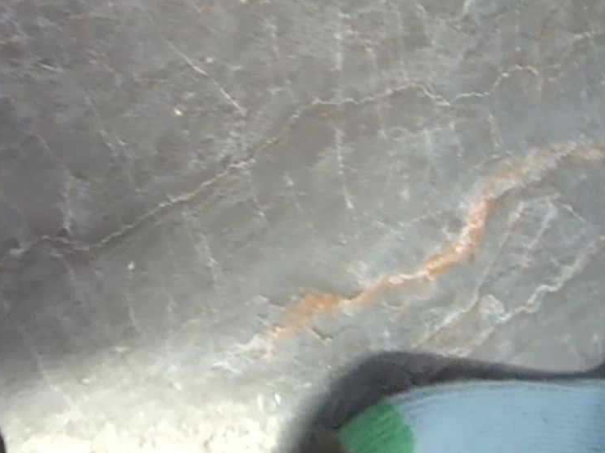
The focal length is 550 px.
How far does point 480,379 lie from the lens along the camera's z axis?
20.6cm

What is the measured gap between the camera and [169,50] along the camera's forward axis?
136 millimetres

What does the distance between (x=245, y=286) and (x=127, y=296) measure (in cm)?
3.4

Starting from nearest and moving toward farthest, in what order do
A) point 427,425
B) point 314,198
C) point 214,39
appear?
point 214,39 < point 314,198 < point 427,425

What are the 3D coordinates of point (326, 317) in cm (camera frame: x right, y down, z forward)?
(0.4, 2.4, 17.2)

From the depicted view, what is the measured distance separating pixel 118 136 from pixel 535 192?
14.2cm

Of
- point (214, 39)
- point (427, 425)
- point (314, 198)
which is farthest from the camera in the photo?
point (427, 425)

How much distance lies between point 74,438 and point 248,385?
49 millimetres

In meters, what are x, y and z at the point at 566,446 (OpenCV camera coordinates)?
(0.079, 0.065, 0.221)

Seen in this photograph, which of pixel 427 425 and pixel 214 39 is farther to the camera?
pixel 427 425

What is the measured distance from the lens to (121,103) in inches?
5.16

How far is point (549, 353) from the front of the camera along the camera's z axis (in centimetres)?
22.2

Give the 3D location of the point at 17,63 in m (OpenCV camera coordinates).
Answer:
(-0.067, -0.036, 0.116)

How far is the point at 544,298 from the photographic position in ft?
0.714

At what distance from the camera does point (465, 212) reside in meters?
0.195

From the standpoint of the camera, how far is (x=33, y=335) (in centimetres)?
12.6

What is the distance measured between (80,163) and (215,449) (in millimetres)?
82

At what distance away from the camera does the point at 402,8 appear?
0.174 metres

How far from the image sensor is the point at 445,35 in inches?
7.25

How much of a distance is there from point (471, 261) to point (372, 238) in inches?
1.49

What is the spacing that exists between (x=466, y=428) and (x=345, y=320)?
0.052m
